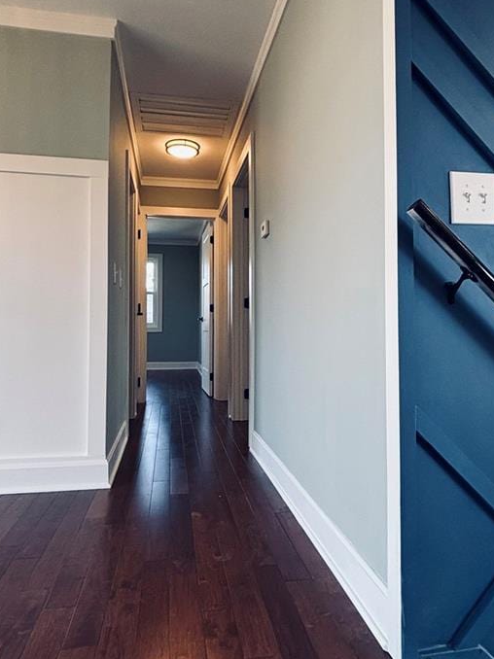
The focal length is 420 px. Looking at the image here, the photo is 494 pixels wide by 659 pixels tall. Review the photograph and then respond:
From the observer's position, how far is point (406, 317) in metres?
1.03

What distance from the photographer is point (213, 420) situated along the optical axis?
12.3 ft

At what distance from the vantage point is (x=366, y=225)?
47.8 inches

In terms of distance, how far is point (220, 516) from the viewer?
1837 mm

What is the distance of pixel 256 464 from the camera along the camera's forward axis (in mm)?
2560

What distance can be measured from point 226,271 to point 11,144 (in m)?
2.52

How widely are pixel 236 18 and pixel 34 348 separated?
2049 millimetres

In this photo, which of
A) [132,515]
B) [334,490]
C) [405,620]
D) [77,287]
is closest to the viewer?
[405,620]

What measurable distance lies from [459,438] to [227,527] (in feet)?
3.43

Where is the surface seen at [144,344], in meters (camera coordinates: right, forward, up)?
(-1.15, 4.67, -0.17)

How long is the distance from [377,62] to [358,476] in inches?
46.6

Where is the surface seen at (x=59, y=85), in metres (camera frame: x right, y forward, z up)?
(-0.99, 2.17, 1.30)

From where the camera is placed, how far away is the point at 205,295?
5437mm

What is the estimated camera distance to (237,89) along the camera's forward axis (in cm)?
289

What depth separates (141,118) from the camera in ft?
10.7

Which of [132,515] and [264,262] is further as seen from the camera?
[264,262]

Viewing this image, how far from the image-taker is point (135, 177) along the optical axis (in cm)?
386

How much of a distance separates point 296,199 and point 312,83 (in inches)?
18.5

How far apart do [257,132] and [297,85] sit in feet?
2.99

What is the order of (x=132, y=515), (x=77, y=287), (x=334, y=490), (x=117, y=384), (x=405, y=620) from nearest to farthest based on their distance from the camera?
(x=405, y=620), (x=334, y=490), (x=132, y=515), (x=77, y=287), (x=117, y=384)

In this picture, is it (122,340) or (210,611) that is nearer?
(210,611)

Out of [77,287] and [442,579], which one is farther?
[77,287]

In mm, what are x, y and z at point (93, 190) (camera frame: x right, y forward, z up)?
(-820, 2208, 747)
